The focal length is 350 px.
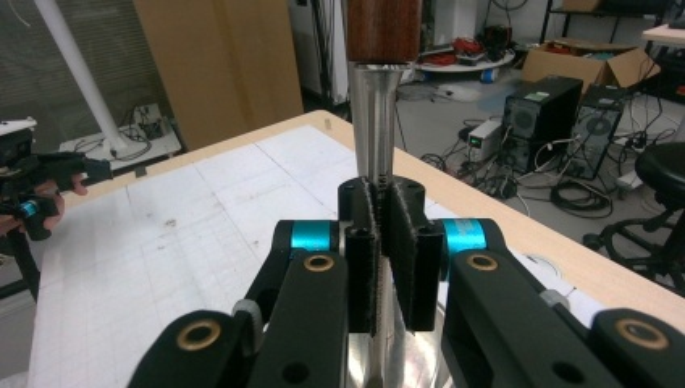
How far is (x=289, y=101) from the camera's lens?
2197 millimetres

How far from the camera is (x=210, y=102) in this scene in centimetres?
200.2

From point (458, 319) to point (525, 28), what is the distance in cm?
362.0

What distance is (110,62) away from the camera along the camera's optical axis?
2.230 metres

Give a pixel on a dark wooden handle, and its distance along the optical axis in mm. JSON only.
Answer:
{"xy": [380, 25], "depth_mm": 88}

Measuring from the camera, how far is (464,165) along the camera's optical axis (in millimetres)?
1803

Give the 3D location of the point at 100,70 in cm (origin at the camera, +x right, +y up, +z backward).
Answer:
(-153.9, 78.6, -222.2)

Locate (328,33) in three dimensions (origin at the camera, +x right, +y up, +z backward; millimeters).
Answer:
(-62, 733, -1601)

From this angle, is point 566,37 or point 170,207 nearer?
point 170,207

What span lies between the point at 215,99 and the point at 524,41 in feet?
8.706

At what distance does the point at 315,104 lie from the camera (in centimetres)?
243.3

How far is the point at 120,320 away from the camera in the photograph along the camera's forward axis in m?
0.389

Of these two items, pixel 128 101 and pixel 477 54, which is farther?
pixel 477 54

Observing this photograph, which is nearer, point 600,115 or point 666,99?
point 600,115

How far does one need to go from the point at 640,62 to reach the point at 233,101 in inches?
97.66

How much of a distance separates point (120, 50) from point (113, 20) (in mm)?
177

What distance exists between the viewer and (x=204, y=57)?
1.871 meters

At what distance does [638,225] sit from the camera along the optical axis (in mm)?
1239
